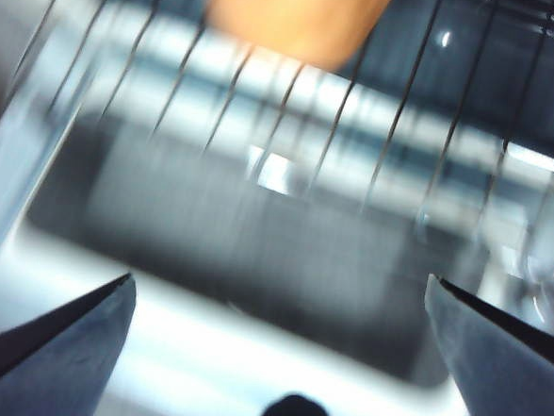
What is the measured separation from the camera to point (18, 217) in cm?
25.6

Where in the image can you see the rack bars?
(343, 106)

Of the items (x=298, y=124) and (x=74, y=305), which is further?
(x=298, y=124)

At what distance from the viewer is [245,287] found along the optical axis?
24.8 cm

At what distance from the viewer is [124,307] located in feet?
0.387

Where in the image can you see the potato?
(301, 10)

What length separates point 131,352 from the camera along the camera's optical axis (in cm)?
24.6

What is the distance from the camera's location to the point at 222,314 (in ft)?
0.810

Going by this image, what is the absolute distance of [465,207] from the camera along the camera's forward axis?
0.250 m

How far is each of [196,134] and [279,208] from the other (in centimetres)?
6.8

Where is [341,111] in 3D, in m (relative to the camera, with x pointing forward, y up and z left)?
(0.243, 0.056, -0.037)

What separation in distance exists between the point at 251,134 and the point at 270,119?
0.60 inches

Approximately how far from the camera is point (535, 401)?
86 millimetres

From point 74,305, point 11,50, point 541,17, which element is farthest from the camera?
point 11,50

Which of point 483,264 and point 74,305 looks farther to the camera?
point 483,264

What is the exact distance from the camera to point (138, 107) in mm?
262

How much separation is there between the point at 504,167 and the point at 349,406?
15.7 centimetres

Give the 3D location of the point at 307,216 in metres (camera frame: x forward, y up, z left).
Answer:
(0.252, -0.005, -0.018)

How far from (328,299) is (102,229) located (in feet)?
0.454
